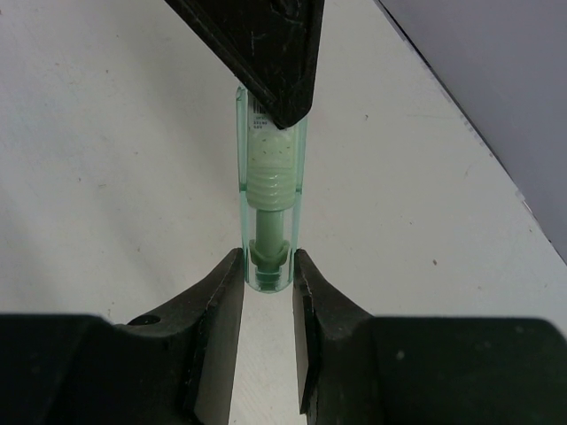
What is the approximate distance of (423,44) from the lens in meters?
0.58

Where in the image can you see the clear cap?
[269, 257]

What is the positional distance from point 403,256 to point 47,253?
35.9 cm

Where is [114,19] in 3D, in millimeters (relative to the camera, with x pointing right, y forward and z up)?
(-182, 370, 213)

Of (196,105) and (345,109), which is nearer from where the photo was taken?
(196,105)

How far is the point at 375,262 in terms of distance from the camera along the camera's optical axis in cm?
39.2

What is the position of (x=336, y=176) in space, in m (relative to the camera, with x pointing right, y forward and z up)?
(0.062, 0.411, 0.049)

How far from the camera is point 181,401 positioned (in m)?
0.06

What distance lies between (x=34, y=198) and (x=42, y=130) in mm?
66

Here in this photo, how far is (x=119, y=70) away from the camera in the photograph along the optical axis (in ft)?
1.16

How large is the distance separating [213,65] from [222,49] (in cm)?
33.2

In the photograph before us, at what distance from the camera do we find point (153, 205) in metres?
0.32

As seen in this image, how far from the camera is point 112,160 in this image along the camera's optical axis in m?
0.32

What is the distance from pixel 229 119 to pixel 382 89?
0.787 ft

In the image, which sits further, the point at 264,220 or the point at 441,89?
the point at 441,89

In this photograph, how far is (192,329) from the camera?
0.07 m

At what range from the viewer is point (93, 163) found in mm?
314

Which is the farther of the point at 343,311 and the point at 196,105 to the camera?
the point at 196,105
